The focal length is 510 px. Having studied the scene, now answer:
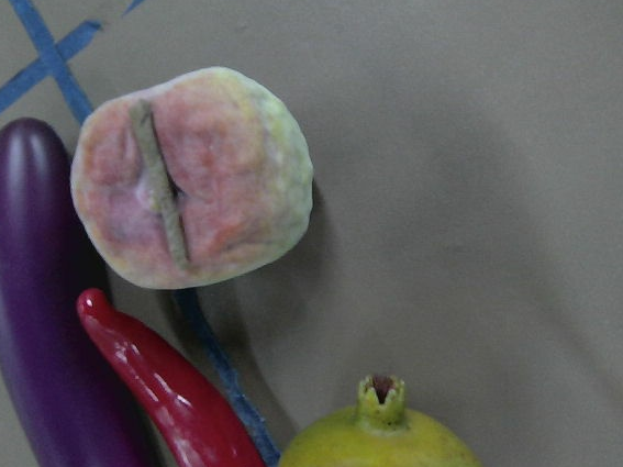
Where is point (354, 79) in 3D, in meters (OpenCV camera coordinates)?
(0.017, -0.061, 0.202)

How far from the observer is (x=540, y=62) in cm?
18.9

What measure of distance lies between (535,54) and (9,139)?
204 millimetres

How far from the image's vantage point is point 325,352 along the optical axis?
0.671ft

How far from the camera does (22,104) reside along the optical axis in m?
0.23

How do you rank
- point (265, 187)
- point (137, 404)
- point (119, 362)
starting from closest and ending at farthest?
point (265, 187)
point (119, 362)
point (137, 404)

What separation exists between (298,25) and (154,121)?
0.09m

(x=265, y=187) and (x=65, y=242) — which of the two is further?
(x=65, y=242)

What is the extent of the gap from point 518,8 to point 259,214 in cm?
12.8

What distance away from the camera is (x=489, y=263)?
192 millimetres

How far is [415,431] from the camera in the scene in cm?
15.3

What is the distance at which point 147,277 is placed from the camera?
155 millimetres

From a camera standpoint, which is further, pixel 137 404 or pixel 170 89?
pixel 137 404

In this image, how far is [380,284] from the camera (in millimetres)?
200

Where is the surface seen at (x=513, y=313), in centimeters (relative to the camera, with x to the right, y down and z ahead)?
(7.5, 3.0, 19.0)

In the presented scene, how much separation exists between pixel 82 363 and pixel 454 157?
0.16m

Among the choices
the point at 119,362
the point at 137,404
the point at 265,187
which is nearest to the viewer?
the point at 265,187

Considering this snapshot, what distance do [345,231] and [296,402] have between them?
7.3 cm

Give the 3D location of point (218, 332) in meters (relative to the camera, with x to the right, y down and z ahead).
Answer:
(-0.039, 0.042, 0.213)

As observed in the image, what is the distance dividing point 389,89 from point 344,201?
0.154 feet

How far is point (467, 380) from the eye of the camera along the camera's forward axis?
19.3cm

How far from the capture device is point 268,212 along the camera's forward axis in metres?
0.15

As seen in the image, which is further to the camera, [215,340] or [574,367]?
[215,340]
